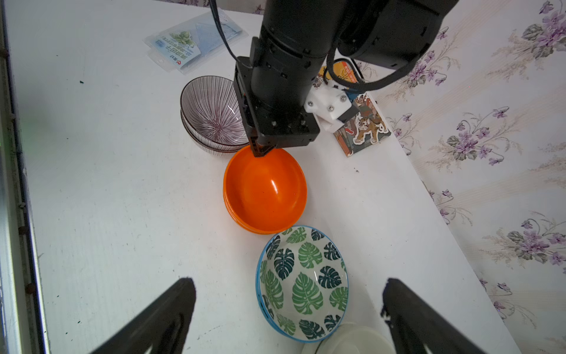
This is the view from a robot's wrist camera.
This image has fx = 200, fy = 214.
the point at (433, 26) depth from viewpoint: 14.8 cm
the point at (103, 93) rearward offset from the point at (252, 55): 13.5 cm
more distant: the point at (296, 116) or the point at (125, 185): the point at (125, 185)
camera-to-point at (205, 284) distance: 25.8 cm
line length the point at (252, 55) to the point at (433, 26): 13.8 cm
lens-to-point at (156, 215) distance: 26.4 cm
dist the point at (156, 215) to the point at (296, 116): 22.1 cm
